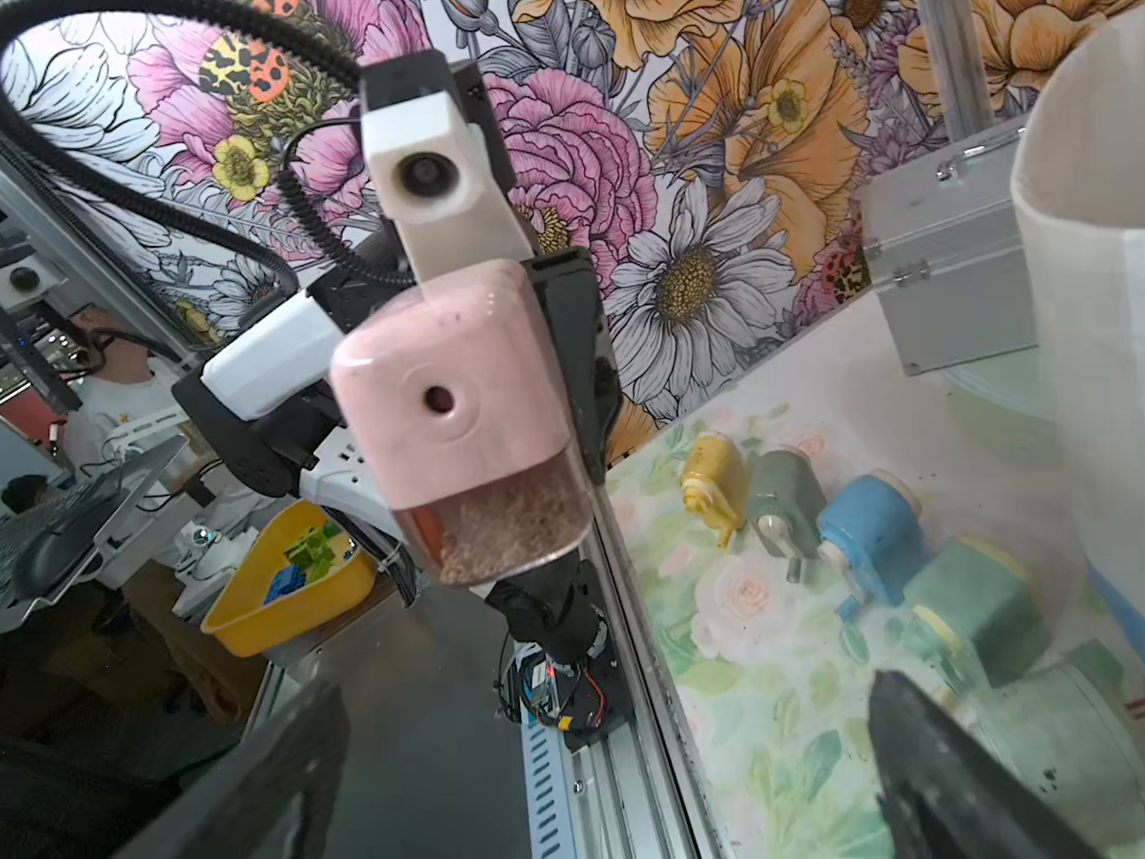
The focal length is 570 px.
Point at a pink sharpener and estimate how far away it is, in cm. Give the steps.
Location: (446, 378)
Endpoints: (369, 466), (565, 391)
Size in the image = sqrt((565 - 369)^2 + (466 - 391)^2) = 210 px
Physical size ≈ 5.6 cm
Distance = focal length * physical size / size in the image = 570 * 5.6 / 210 = 15.2 cm
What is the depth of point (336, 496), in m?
0.440
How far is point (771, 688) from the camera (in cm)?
47.0
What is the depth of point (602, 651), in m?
0.570
